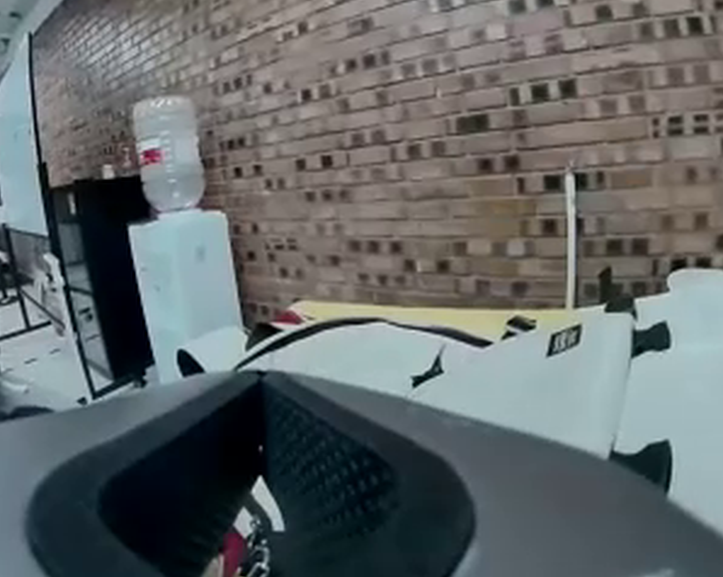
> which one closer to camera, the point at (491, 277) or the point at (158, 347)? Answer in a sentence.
The point at (491, 277) sits closer.
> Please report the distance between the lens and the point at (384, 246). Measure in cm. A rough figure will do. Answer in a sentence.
The depth is 122 cm.
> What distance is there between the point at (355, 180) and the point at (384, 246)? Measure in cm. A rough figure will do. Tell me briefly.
Roughly 24 cm.
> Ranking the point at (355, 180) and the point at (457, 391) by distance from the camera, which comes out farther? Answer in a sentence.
I'd go with the point at (355, 180).
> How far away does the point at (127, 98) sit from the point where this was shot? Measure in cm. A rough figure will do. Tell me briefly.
Roughly 152 cm.
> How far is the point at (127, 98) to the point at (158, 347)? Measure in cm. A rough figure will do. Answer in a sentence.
I get 135 cm.
